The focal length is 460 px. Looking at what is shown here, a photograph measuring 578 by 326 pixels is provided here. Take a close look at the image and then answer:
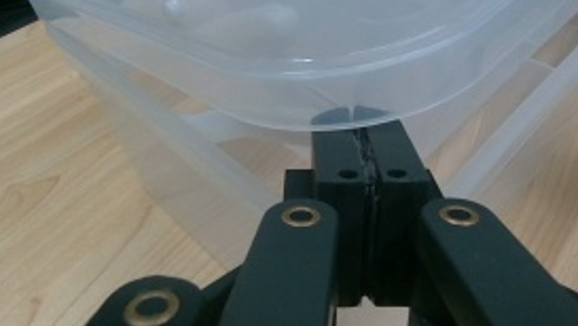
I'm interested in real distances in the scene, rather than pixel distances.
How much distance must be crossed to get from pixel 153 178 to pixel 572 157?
0.226 meters

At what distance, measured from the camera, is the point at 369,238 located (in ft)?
0.294

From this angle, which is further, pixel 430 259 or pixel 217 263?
pixel 217 263

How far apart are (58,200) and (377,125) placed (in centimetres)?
21.4

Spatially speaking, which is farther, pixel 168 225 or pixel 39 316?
pixel 168 225

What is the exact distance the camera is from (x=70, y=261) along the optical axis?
231 millimetres

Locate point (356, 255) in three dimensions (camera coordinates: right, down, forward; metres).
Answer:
(0.013, 0.018, 0.088)

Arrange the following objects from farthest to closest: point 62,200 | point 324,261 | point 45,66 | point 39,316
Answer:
point 45,66
point 62,200
point 39,316
point 324,261

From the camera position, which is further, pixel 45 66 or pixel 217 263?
pixel 45 66

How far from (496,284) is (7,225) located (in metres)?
0.259

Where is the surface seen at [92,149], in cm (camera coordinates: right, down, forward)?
(-11.8, -0.9, 28.4)

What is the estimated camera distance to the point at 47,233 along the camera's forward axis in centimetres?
24.4

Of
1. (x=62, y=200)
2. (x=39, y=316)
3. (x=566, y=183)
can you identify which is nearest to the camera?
(x=39, y=316)

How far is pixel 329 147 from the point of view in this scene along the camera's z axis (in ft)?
0.319

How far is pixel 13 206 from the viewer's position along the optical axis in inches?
10.19

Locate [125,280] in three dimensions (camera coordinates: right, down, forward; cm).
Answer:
(-7.6, 5.5, 22.1)

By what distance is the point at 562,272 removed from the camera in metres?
0.202

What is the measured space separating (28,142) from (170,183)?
13.0 cm

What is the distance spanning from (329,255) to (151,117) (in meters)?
0.115

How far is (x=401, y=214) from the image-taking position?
85mm

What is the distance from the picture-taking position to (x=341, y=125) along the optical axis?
10.5 cm

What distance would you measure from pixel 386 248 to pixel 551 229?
0.560ft

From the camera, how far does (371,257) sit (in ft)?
0.294
